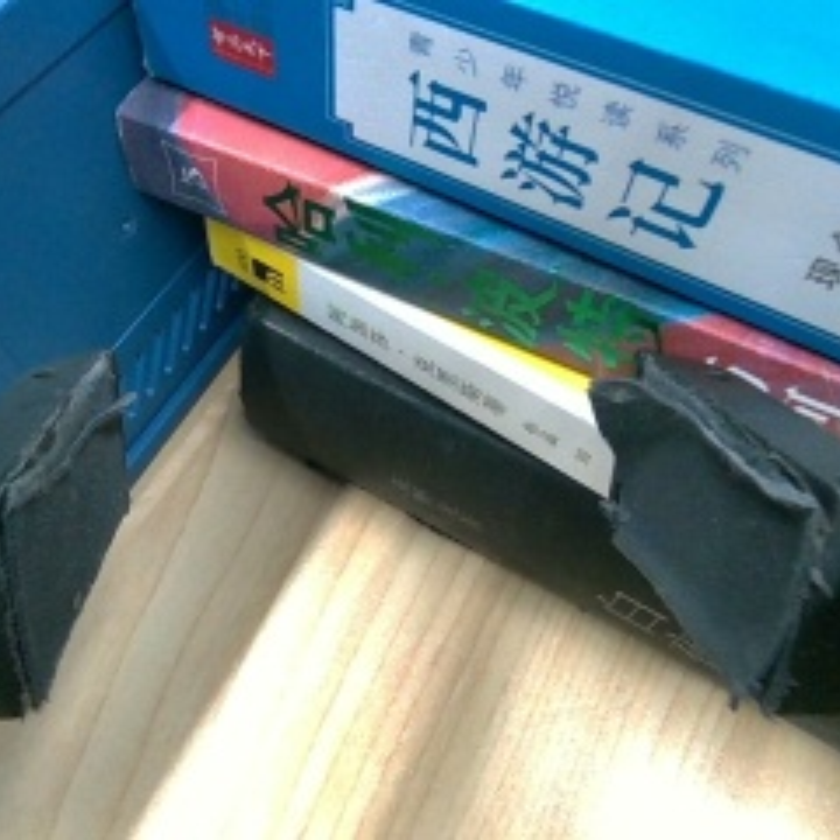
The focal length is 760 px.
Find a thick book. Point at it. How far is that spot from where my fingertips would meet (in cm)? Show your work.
Where the fingertips would meet: pixel (355, 387), depth ≈ 10.8 cm
Thick book: pixel (236, 169), depth ≈ 11.1 cm
Forward = object depth - fingertip depth = 11.1 - 10.8 = 0.3 cm
Right of the fingertips ≈ -1.7 cm
Down from the fingertips ≈ -3.2 cm
Straight-line distance = sqrt(forward^2 + right^2 + down^2) = sqrt(0.3^2 + (-1.7)^2 + (-3.2)^2) = 3.6 cm
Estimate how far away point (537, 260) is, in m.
0.097
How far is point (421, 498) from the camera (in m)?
0.139
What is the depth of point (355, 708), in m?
0.136
